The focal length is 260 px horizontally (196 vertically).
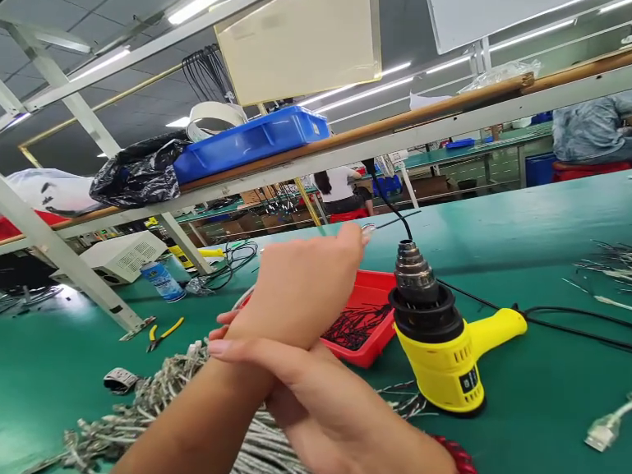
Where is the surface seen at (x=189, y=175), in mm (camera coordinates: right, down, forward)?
(-217, -140, 431)

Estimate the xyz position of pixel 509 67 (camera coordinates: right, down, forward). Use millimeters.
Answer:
(324, -378, 431)

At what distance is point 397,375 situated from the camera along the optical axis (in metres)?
0.421

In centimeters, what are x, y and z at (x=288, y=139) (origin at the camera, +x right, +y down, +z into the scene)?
(-4.1, -18.8, 36.7)

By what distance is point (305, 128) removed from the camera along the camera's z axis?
0.377 meters

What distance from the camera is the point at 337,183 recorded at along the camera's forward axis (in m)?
2.641

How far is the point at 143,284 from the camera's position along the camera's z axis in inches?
56.65

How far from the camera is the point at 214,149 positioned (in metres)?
0.392

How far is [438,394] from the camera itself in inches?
12.44

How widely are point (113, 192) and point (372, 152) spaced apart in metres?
0.427

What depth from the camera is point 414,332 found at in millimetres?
269

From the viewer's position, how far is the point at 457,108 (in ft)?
1.043

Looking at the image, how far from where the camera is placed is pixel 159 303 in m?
1.447

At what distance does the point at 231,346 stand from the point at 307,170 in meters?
0.334

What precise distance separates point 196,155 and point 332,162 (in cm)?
21.9
